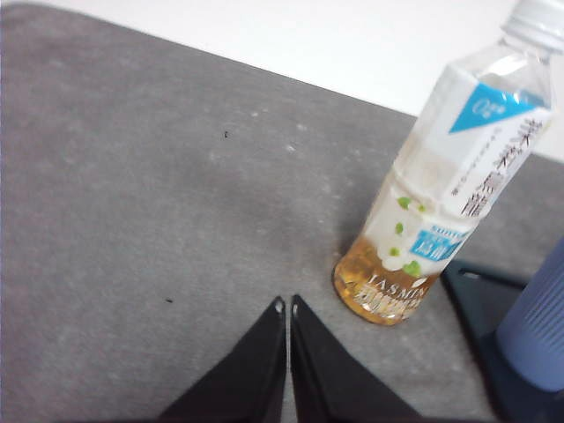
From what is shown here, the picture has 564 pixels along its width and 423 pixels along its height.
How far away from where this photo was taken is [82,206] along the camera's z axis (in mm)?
292

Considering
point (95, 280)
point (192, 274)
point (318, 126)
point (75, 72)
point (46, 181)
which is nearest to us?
point (95, 280)

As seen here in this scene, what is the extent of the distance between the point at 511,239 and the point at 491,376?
0.754ft

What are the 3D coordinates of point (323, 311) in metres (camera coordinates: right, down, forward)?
(0.025, 0.070, 0.282)

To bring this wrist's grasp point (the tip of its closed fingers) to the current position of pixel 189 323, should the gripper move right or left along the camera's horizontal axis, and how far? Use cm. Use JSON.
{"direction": "left", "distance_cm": 6.1}

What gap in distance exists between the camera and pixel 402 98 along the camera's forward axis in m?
0.695

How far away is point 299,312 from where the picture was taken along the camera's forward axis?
10.8 cm

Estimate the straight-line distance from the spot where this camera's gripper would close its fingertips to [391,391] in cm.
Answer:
5.2

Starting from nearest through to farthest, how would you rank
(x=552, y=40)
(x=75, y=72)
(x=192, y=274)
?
(x=552, y=40), (x=192, y=274), (x=75, y=72)

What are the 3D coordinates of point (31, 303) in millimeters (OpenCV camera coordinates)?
(-142, 50, 222)

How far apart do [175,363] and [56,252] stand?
0.108 meters

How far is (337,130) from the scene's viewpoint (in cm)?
55.4

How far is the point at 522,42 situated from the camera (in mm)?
198

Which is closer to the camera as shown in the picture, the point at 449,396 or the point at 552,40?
the point at 552,40

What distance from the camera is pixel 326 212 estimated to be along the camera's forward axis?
381 mm

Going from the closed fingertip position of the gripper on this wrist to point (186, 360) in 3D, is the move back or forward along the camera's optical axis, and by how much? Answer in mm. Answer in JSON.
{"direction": "forward", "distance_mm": 99}

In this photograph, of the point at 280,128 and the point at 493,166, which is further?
the point at 280,128

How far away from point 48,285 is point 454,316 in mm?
288

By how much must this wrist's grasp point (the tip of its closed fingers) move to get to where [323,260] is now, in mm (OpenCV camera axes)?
(28, 10, 202)

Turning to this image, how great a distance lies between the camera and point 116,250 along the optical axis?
0.883ft

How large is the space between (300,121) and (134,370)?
0.403m

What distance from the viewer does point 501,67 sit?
20.2 cm

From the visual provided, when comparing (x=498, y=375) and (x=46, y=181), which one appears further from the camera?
(x=46, y=181)

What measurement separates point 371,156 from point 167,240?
0.314 metres

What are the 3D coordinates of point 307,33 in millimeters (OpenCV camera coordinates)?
(29, -281, 632)

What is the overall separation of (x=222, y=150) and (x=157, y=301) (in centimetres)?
20.7

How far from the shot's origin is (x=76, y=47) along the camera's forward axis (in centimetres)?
51.0
